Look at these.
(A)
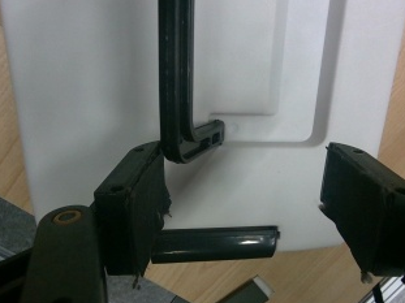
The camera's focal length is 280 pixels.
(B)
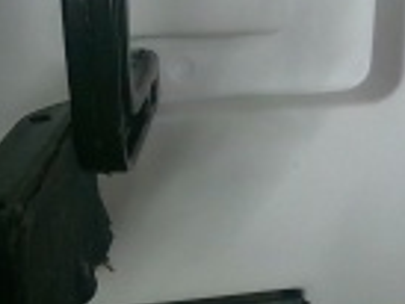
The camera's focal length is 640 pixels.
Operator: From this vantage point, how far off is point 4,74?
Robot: It's roughly 127mm from the lens.
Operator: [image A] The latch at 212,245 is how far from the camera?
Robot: Somewhere near 148mm.
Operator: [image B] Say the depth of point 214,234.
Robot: About 143mm from the camera.
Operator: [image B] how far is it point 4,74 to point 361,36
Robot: Approximately 74mm.
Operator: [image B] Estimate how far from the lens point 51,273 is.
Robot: That's 81mm.
